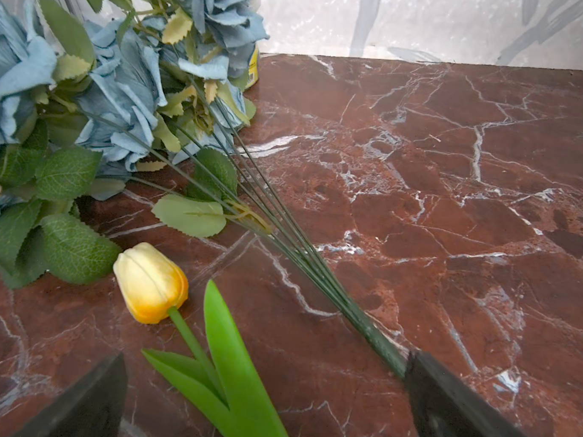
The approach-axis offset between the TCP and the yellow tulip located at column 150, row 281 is 5.6 cm.
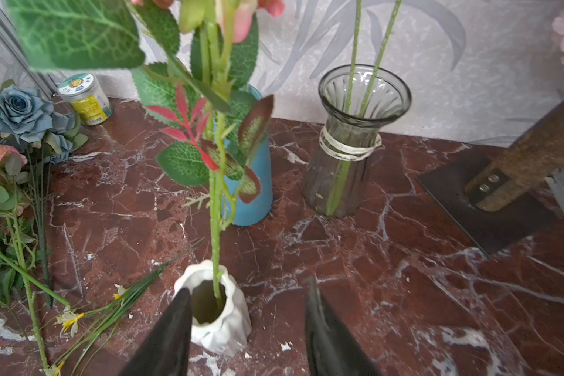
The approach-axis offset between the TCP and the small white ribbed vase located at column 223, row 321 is 5.6 cm.
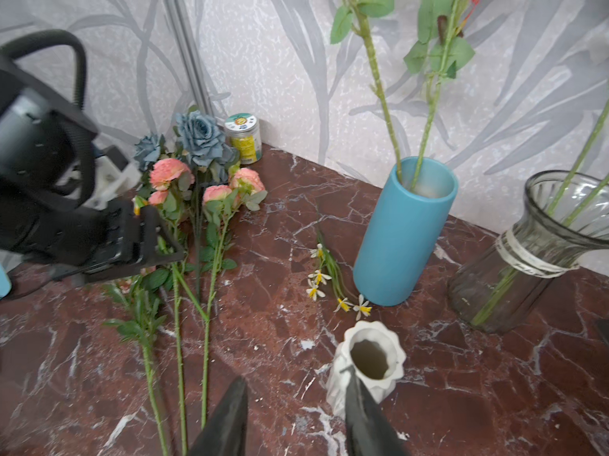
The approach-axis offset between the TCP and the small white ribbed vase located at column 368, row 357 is 11.8 cm.
